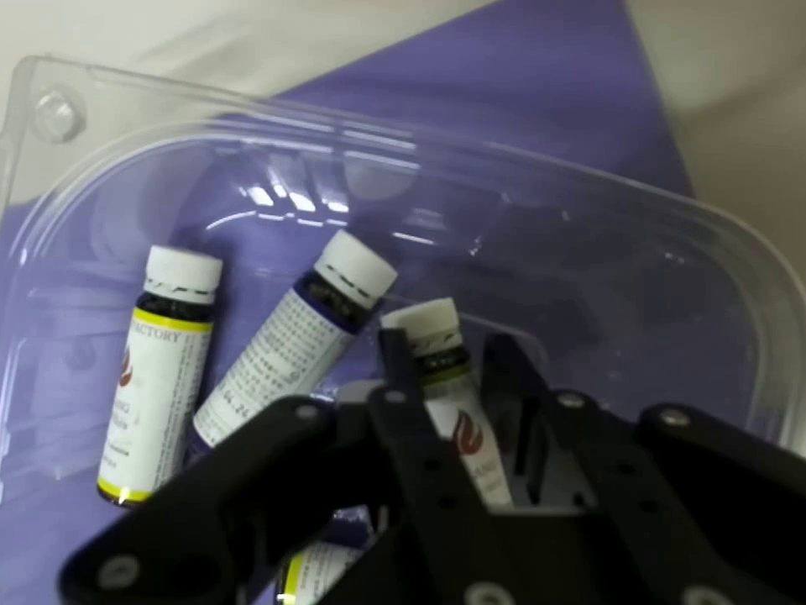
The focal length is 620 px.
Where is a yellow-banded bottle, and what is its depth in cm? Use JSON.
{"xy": [159, 378], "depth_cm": 18.4}
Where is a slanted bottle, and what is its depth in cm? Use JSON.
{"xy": [285, 360], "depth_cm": 18.0}
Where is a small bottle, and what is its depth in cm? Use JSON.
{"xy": [470, 438], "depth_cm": 17.0}
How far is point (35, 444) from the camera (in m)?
0.211
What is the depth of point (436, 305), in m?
0.174
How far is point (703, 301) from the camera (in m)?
0.183
